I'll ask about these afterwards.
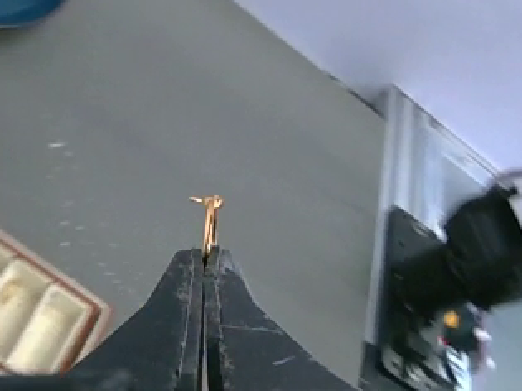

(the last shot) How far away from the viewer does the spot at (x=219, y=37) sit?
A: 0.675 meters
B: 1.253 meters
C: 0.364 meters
A
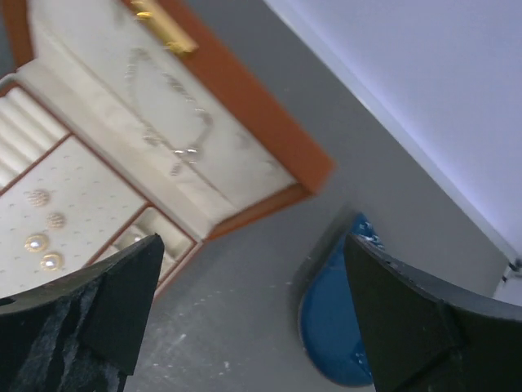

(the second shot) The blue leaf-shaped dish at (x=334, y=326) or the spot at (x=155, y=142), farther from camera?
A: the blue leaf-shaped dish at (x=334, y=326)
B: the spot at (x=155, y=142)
A
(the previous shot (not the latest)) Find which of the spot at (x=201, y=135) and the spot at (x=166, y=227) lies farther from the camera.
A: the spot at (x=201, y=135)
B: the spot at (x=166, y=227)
A
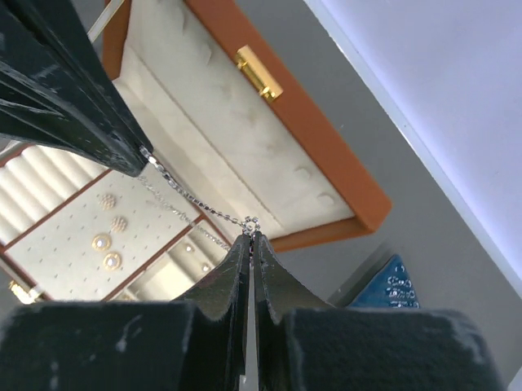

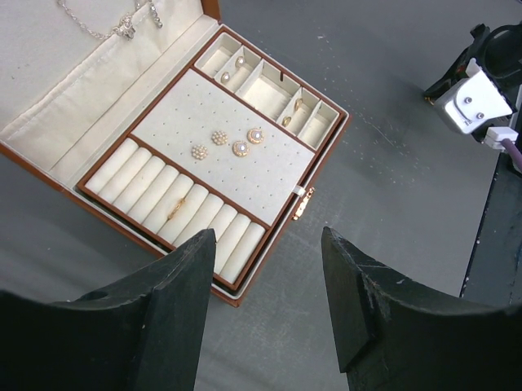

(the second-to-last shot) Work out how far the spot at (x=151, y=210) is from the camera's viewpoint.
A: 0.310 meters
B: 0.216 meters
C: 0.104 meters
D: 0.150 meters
A
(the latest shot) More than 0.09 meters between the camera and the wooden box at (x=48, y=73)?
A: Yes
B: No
A
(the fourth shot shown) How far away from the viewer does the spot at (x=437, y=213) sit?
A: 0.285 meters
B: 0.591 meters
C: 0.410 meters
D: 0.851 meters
C
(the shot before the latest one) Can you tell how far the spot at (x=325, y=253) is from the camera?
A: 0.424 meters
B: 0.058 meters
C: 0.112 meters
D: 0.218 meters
A
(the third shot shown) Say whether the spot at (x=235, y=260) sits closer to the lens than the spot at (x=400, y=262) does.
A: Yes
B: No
A
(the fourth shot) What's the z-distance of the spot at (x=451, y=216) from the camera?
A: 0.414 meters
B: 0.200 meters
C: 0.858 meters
A
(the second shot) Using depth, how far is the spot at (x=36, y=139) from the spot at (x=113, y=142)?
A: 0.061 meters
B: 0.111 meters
A
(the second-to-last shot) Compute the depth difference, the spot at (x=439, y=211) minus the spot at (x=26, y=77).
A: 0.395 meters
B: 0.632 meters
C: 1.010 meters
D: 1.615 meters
A
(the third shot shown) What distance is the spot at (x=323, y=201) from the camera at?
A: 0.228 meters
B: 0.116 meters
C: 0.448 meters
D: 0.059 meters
A
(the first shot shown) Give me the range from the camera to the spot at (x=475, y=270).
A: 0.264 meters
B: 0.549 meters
B
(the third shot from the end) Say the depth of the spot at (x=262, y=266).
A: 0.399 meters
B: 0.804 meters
A
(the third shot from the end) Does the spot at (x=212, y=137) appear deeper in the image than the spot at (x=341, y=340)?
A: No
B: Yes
A
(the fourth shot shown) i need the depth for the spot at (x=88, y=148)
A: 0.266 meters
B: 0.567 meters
A
